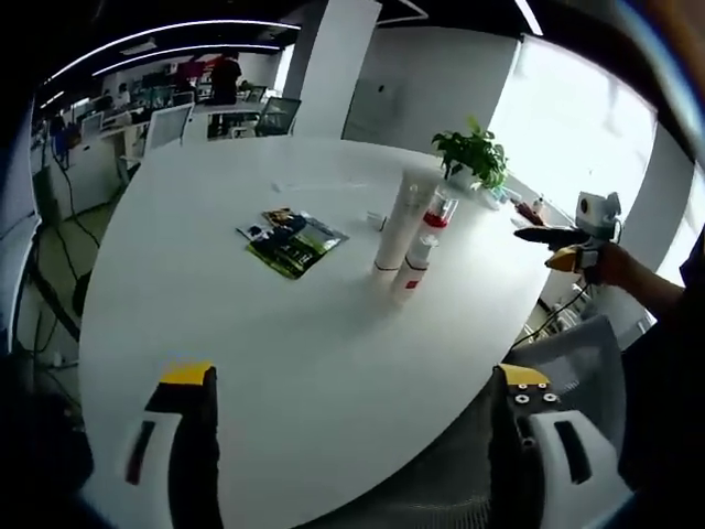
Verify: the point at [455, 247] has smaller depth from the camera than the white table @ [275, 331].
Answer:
No
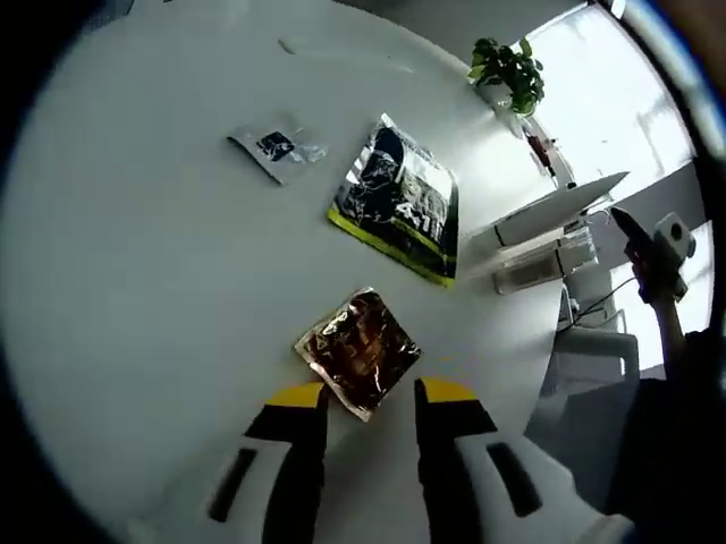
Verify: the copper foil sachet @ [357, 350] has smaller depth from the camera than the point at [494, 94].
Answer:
Yes
